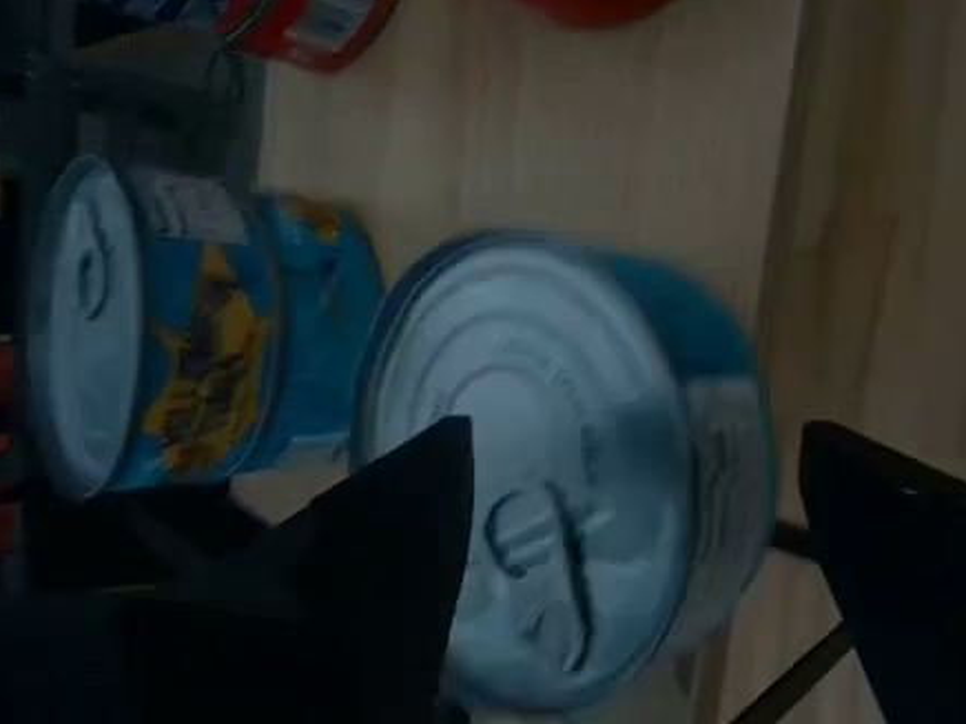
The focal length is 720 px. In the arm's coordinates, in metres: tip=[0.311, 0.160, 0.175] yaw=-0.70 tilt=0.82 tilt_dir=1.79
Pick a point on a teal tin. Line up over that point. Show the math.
Teal tin: at (581, 437)
Where the gripper would land: (664, 455)
Offset right in the picture ≈ -0.015 m
Offset up in the picture ≈ 0.002 m
Picture right, in the arm's axes = (cos(yaw), sin(yaw)) = (cos(-0.70), sin(-0.70)) = (0.765, -0.644)
Picture up, in the arm's axes = (-sin(yaw), cos(yaw)) = (0.644, 0.765)
Move = offset right × picture right + offset up × picture up = -0.015 × (0.765, -0.644) + 0.002 × (0.644, 0.765) = (-0.010, 0.011) m
Goal = tip + move = (0.311, 0.160) + (-0.010, 0.011) = (0.301, 0.171) m
Length of the move = √((-0.010)² + 0.011²) = 0.015 m
Lined up before moving (within 0.02 m)? 0.015 < 0.02, so yes
